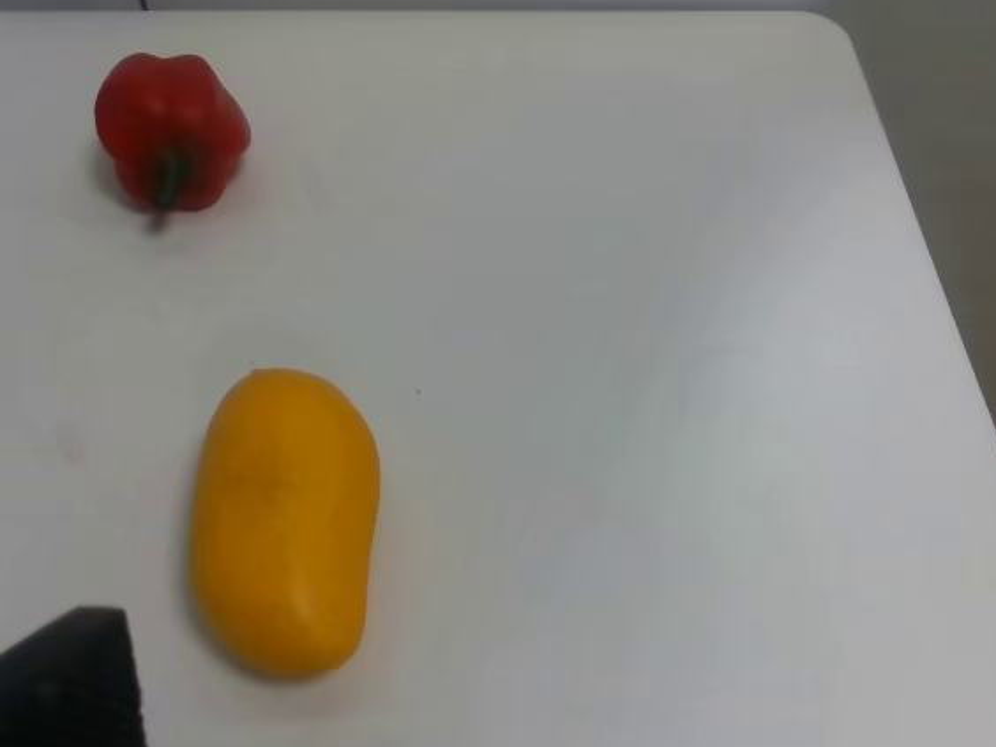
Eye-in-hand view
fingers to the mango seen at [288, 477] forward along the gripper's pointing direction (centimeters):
23.9
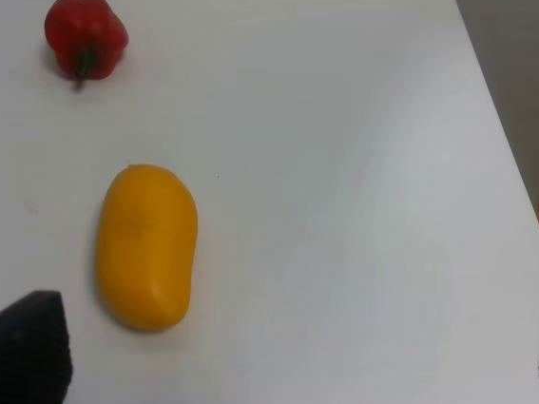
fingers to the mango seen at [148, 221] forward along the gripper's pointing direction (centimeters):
24.0
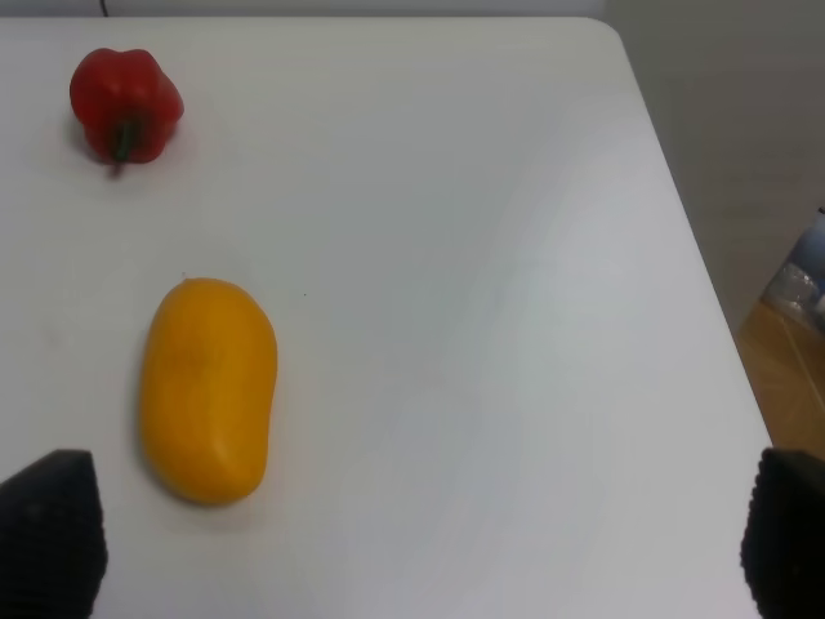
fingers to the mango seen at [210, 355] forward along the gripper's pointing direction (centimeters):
24.0
